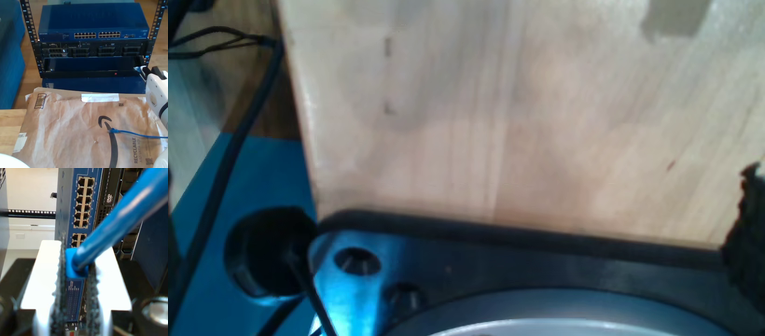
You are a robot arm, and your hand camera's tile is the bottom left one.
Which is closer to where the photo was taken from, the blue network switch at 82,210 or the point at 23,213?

The blue network switch at 82,210.

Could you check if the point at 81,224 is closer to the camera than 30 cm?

No.

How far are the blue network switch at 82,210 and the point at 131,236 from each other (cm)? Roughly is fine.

10 cm.

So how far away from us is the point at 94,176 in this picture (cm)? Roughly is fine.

32 cm.

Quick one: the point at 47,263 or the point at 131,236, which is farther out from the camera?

The point at 131,236.

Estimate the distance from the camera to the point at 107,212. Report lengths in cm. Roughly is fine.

35 cm.

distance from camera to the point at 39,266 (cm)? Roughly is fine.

9 cm.

